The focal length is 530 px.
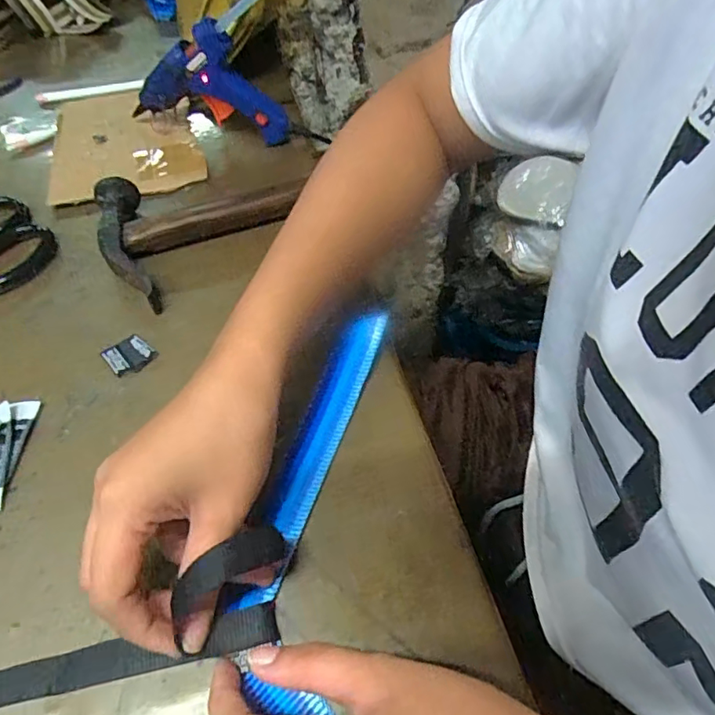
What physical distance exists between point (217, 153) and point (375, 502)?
1.138 ft

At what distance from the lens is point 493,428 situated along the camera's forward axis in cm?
45.0

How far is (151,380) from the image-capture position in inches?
12.65

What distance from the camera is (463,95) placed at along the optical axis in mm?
286

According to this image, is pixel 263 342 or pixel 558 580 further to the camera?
pixel 558 580

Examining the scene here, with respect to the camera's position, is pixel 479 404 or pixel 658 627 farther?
pixel 479 404

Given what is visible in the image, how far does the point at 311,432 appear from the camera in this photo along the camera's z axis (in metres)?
0.304

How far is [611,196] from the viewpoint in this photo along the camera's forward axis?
0.267m

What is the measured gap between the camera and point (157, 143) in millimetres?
469

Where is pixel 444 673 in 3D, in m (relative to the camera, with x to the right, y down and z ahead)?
(0.032, 0.118, 0.205)

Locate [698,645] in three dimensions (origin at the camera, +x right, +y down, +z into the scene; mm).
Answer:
(141, 119, 230)

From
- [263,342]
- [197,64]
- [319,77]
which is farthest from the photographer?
[319,77]

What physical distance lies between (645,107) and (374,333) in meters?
0.176

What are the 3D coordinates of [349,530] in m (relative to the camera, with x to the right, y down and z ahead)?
(-0.005, 0.088, 0.275)

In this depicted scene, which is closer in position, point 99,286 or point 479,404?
point 99,286

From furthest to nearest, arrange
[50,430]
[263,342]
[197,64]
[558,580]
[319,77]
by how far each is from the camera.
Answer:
[319,77] > [197,64] > [558,580] > [50,430] > [263,342]

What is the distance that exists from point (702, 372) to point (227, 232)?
316 mm

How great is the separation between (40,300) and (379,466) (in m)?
0.261

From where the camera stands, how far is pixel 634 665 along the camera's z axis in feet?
0.953

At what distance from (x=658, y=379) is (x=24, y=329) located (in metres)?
0.367

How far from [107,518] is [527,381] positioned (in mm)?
353

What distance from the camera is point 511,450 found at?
0.437m

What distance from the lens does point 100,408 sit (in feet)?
1.025
